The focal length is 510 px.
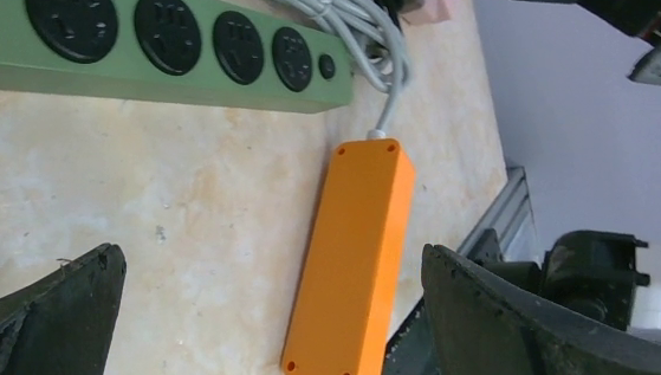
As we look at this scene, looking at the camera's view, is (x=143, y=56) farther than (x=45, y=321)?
Yes

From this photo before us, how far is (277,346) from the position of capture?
29.9 centimetres

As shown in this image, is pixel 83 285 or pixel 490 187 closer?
pixel 83 285

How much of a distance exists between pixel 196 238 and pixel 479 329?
174 millimetres

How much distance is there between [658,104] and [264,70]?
2.073 ft

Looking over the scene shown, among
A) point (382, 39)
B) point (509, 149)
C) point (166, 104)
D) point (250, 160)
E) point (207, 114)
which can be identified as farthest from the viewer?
point (509, 149)

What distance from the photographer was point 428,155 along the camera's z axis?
0.52m

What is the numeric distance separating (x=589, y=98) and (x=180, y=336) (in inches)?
26.98

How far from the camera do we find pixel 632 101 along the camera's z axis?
0.72 m

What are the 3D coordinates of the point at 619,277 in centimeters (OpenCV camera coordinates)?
(24.4, 7.7, 46.4)

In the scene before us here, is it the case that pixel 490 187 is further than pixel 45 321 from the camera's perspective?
Yes

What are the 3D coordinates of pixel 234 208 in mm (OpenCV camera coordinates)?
(-54, 12, 280)

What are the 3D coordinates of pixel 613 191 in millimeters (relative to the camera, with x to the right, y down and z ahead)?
(395, 5, 768)

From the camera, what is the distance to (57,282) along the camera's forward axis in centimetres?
10.4

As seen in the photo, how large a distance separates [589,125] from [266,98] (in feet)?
2.03

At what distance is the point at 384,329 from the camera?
0.30 meters

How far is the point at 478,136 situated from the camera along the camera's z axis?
659 millimetres

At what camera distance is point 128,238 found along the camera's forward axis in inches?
8.66

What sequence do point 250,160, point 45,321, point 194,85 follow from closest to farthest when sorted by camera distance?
1. point 45,321
2. point 194,85
3. point 250,160

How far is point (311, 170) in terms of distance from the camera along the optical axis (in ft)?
1.14

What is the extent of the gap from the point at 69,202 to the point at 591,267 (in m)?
0.44

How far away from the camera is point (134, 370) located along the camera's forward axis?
0.708 feet

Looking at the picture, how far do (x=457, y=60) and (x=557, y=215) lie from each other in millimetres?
338
